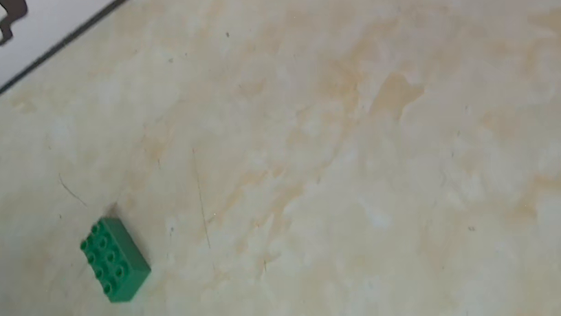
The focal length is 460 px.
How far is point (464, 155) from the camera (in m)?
0.308
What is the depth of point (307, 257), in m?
0.335
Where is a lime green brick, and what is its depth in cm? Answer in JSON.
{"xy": [115, 259], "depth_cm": 38.4}
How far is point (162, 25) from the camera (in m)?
0.476
